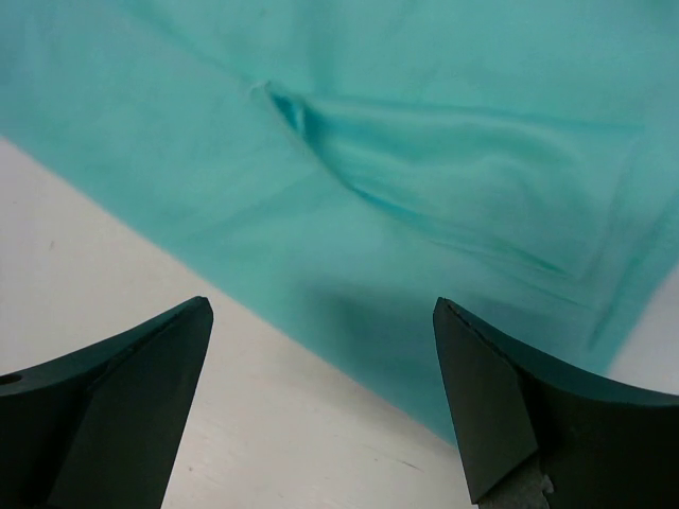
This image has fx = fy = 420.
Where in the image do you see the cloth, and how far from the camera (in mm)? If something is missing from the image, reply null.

x=424, y=159, 196 millimetres

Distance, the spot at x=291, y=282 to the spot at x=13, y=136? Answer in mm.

251 millimetres.

